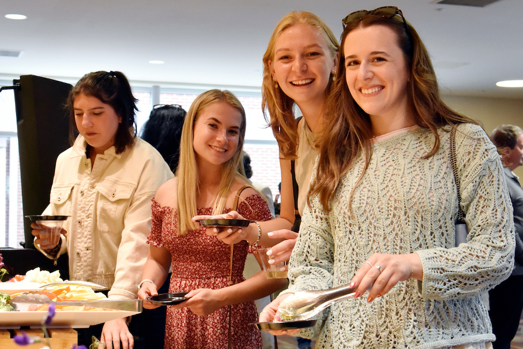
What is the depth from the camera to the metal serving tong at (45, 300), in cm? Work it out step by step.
Opposite edges: (10, 300), (142, 303)
True size across the line of sight: about 32.9 cm
Size in the image = sqrt((142 - 10)^2 + (303 - 300)^2) = 132 px
Focal length: about 540 px
Depth = focal length * true size / size in the image = 540 * 32.9 / 132 = 134.6 cm
